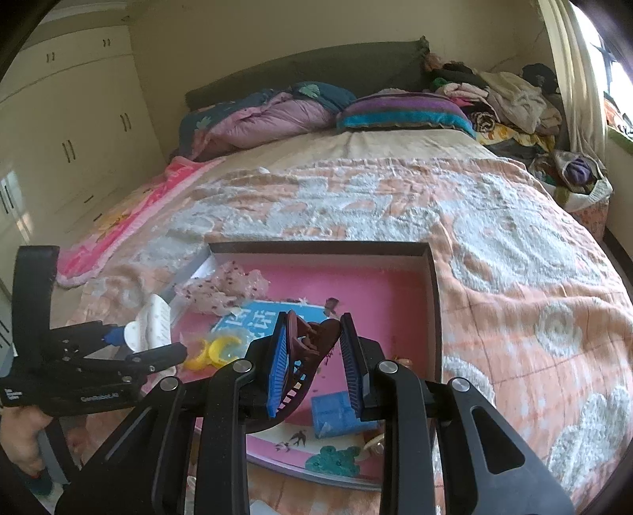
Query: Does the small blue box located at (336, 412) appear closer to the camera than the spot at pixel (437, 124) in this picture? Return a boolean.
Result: True
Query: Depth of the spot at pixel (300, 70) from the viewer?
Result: 149.0 centimeters
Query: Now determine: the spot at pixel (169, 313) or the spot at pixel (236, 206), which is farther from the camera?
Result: The spot at pixel (236, 206)
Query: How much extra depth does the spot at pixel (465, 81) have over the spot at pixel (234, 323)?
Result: 74.8 centimeters
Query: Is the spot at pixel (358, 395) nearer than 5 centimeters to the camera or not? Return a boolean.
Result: False
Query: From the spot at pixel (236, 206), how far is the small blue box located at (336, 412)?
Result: 46.6 centimeters
